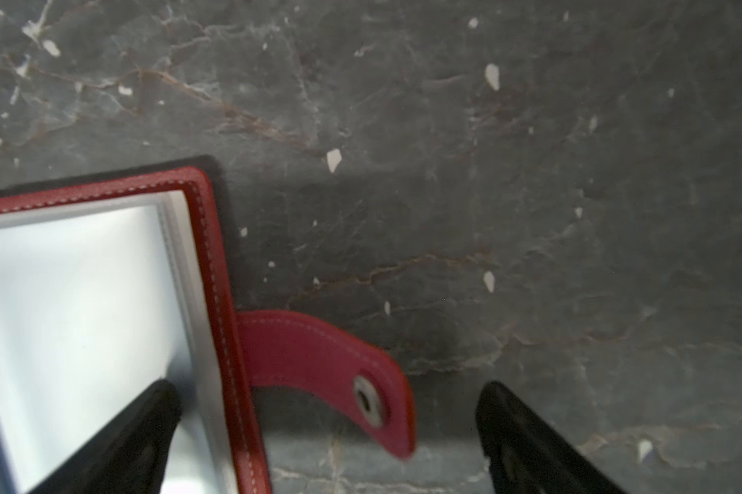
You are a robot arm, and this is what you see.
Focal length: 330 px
1. How far to the side of the end effector does the red cover located at (299, 353) lie? Reply in plain English.
The side offset from the fingertips to the red cover located at (299, 353) works out to 0.8 cm to the left.
2. How far away from the viewer does the red cover located at (299, 353) sit? Reply in plain English.
The camera's distance to the red cover located at (299, 353) comes out to 10.1 cm.
